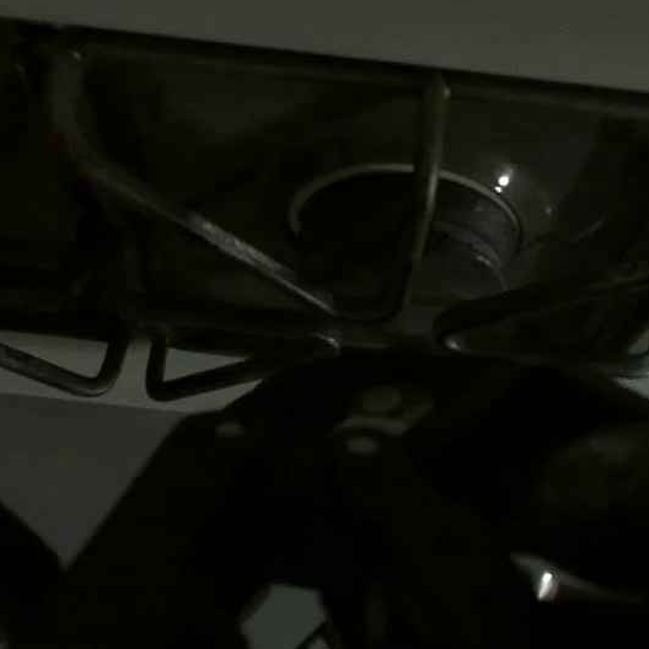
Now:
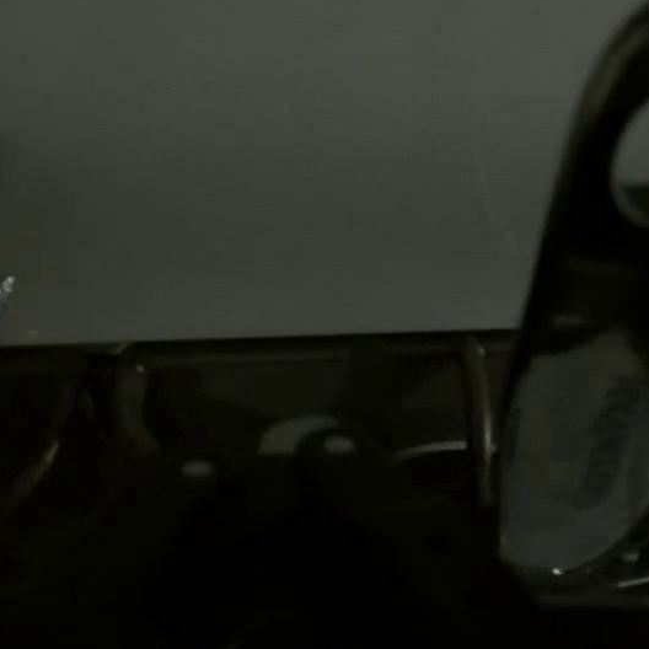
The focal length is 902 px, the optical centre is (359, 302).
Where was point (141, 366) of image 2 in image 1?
[78, 53]
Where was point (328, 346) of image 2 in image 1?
[283, 60]
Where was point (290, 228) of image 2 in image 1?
out of view
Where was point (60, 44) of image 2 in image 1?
out of view
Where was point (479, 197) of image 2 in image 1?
out of view
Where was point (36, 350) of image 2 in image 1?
out of view
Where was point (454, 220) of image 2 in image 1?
out of view
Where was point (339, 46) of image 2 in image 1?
out of view
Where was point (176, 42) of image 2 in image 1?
out of view
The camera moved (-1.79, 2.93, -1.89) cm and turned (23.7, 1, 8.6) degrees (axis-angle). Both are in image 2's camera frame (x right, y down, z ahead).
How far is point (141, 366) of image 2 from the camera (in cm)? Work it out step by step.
Same point in image 1: (78, 53)
Lens distortion: small
Without the rotation = (78, 53) rotated by (-23.7, -1, -8.6) degrees = (60, 477)
Disparity in y = 477 − 366 = 111 px
Pixels from centre = 477 − 302 = 175 px
Depth = (focal length × move down − pixels from centre × move ahead) ÷ disparity = (902 × 2.93 − 175 × (-1.89)) ÷ 111 = (2642.86 − (-330.75)) ÷ 111 = 2973.61 ÷ 111 = 26.8 cm
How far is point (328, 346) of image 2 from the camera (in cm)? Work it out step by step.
Same point in image 1: (283, 60)
Lens distortion: small
Without the rotation = (283, 60) rotated by (-23.7, -1, -8.6) degrees = (262, 453)
Disparity in y = 453 − 346 = 107 px
Pixels from centre = 453 − 302 = 151 px
Depth = (focal length × move down − pixels from centre × move ahead) ÷ disparity = (902 × 2.93 − 151 × (-1.89)) ÷ 107 = (2642.86 − (-285.39)) ÷ 107 = 2928.25 ÷ 107 = 27.4 cm
